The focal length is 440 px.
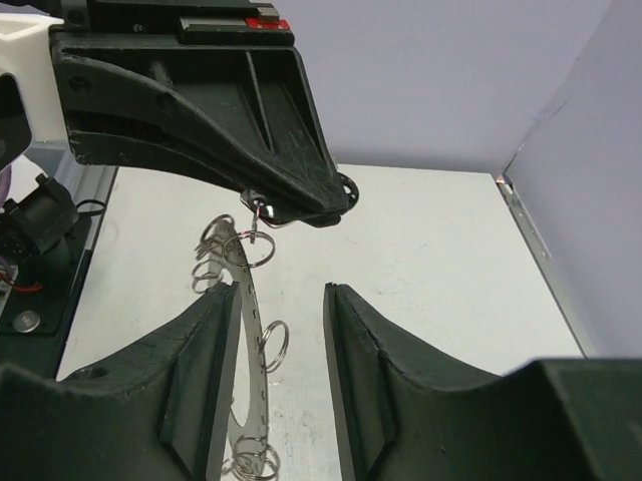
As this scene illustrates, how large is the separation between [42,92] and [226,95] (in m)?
0.080

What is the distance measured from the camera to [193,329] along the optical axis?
9.6cm

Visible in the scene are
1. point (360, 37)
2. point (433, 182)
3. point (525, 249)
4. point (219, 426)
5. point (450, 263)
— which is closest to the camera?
point (219, 426)

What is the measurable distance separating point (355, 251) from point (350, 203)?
52.0 centimetres

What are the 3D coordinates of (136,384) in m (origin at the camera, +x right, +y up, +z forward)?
(-0.027, -0.021, 0.061)

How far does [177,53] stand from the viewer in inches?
6.75

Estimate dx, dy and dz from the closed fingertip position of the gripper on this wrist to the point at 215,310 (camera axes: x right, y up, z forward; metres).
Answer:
(-0.014, 0.000, -0.038)

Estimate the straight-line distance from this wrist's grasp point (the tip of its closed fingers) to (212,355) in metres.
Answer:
0.053

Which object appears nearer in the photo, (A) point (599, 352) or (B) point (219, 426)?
(B) point (219, 426)

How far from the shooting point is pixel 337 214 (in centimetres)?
17.5

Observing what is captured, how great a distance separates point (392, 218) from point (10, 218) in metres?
0.555

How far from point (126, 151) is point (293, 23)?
53.1 cm

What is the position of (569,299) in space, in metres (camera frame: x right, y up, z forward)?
(0.395, -0.094, 0.720)

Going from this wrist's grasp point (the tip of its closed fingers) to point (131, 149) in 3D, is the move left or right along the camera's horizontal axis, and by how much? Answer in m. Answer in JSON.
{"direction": "left", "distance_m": 0.069}

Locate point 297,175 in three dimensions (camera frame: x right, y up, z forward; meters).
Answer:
(-0.010, 0.026, 0.172)

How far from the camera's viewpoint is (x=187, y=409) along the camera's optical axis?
74 mm

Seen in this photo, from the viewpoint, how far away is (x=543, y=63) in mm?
731

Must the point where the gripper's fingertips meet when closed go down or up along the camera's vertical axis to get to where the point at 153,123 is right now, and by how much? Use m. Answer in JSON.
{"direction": "up", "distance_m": 0.065}

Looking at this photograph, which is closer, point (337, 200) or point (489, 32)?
point (337, 200)

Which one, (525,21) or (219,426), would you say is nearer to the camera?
(219,426)

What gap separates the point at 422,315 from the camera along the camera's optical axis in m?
0.642

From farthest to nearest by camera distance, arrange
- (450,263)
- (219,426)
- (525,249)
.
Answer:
(525,249)
(450,263)
(219,426)

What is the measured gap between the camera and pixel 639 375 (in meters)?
0.035

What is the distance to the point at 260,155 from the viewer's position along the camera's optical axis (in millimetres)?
171

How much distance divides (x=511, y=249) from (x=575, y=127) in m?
0.221

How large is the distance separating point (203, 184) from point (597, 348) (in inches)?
26.01

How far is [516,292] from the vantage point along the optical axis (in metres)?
0.705
